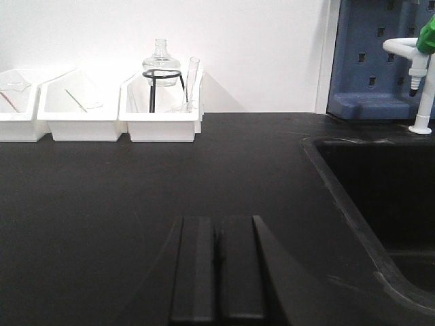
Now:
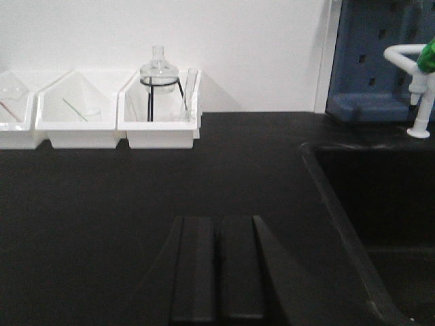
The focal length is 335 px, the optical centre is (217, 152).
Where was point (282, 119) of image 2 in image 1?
[283, 118]
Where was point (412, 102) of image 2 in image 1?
[412, 88]
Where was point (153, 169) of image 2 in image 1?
[154, 158]
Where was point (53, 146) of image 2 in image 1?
[54, 139]
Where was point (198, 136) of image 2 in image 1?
[199, 131]
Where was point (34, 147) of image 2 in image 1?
[35, 140]
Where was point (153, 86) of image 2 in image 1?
[155, 78]
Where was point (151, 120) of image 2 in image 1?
[152, 111]
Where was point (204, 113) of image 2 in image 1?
[205, 113]
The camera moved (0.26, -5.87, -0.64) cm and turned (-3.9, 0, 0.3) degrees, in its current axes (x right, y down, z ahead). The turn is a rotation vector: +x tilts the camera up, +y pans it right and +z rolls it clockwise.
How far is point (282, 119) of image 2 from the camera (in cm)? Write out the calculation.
Same point in image 1: (283, 118)
Lens distortion: small
Without the rotation = (283, 118) rotated by (3.9, 0, -0.3) degrees = (283, 94)
Disparity in y = 94 - 119 = -25 px
Pixels from centre = 94 - 152 = -58 px
Depth = (focal length × move down - pixels from centre × move ahead) / disparity = (335 × (-5.87) - (-58) × (-0.64)) / (-25) = (-1966.45 - 37.12) / (-25) = -2003.57 / (-25) = 80.1 cm
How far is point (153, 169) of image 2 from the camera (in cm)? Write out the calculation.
Same point in image 1: (154, 158)
Lens distortion: small
Without the rotation = (154, 158) rotated by (3.9, 0, -0.3) degrees = (154, 136)
Disparity in y = 136 - 169 = -33 px
Pixels from centre = 136 - 152 = -16 px
Depth = (focal length × move down - pixels from centre × move ahead) / disparity = (335 × (-5.87) - (-16) × (-0.64)) / (-33) = (-1966.45 - 10.24) / (-33) = -1976.69 / (-33) = 59.9 cm
